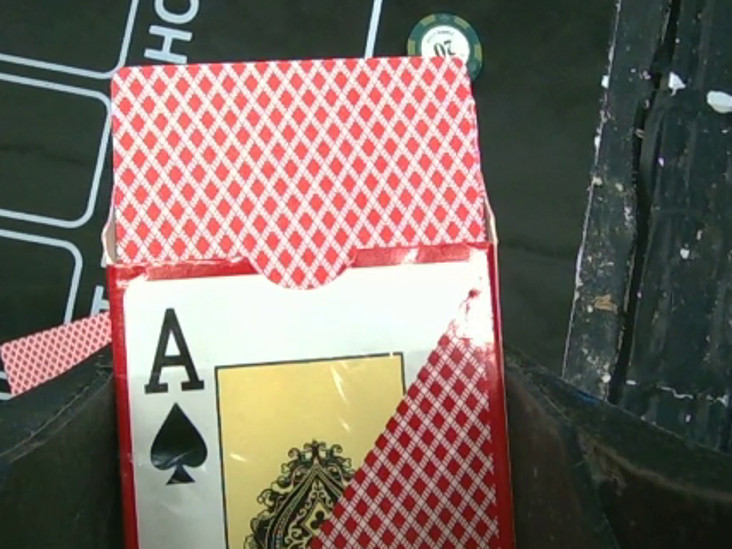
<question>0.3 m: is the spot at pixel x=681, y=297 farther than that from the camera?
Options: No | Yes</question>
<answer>Yes</answer>
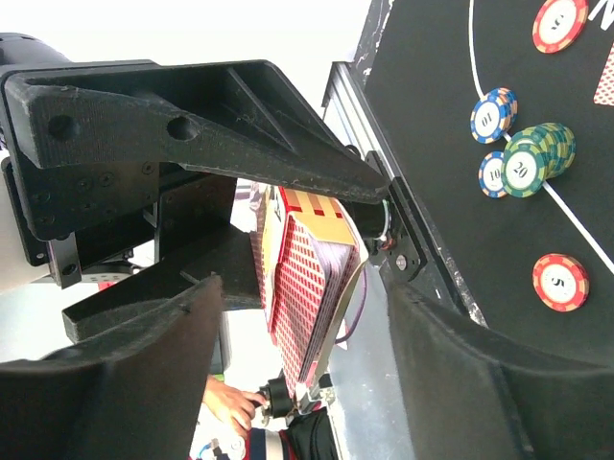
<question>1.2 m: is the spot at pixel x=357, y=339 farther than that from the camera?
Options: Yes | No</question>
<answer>No</answer>
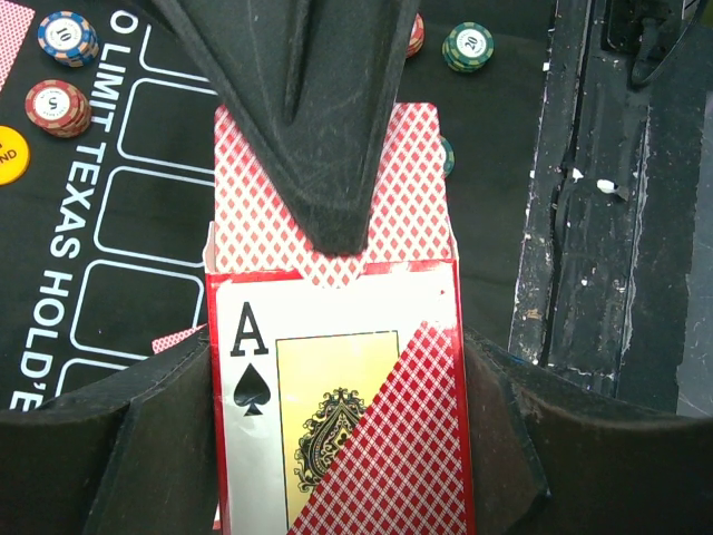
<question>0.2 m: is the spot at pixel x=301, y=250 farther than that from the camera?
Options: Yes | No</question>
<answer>No</answer>
